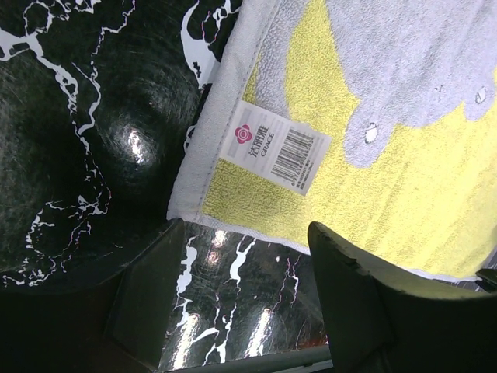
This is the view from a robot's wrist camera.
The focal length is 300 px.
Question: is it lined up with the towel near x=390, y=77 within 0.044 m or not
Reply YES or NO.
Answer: NO

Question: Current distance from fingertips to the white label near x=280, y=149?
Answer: 4.2 cm from the fingertips.

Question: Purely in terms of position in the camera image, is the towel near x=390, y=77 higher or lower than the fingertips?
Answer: The towel near x=390, y=77 is higher in the camera image.

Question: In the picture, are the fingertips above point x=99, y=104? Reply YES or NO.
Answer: NO.

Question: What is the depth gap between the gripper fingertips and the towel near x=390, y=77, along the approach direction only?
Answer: Estimated 10.3 cm.

